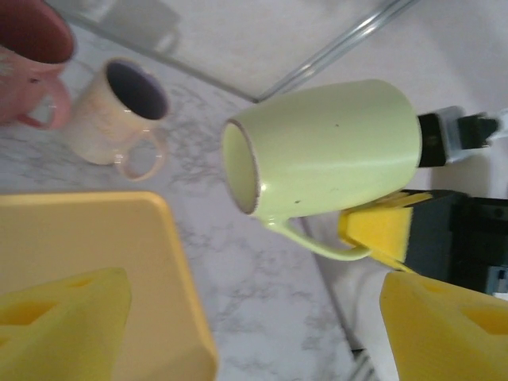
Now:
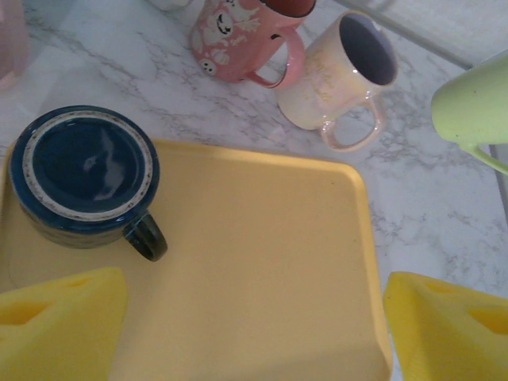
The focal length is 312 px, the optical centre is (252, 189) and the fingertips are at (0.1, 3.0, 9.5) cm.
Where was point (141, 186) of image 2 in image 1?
out of view
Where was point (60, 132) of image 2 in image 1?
out of view
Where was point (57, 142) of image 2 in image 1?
out of view
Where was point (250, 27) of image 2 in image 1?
[3, 71]
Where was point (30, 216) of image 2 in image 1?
out of view
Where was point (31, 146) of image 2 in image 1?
out of view
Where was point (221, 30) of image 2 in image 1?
out of view
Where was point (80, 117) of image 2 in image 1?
out of view
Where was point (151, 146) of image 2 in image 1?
out of view
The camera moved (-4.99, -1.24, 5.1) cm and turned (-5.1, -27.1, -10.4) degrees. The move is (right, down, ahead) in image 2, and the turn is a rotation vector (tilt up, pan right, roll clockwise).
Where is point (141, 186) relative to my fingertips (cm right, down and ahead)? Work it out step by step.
In image 1: out of view, so can't triangulate
Depth ≈ 19.8 cm
Right of the camera = (x − centre x) × depth / focal length = (141 − 252) × 19.8 / 312 = -7.0 cm
Down from the camera = (y − centre y) × depth / focal length = (186 − 189) × 19.8 / 312 = -0.2 cm
Offset = (right, down, depth) − fingertips = (-7.0, -0.2, 19.8) − (0.1, 3.0, 9.5) = (-7.1, -3.2, 10.3) cm
Is that point where the fingertips would close? no
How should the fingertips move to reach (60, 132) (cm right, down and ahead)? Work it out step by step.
In image 1: out of view, so can't triangulate
Depth ≈ 18.3 cm
Right of the camera = (x − centre x) × depth / focal length = (60 − 252) × 18.3 / 312 = -11.3 cm
Down from the camera = (y − centre y) × depth / focal length = (132 − 189) × 18.3 / 312 = -3.3 cm
Offset = (right, down, depth) − fingertips = (-11.3, -3.3, 18.3) − (0.1, 3.0, 9.5) = (-11.4, -6.3, 8.8) cm
Is that point where the fingertips would close? no
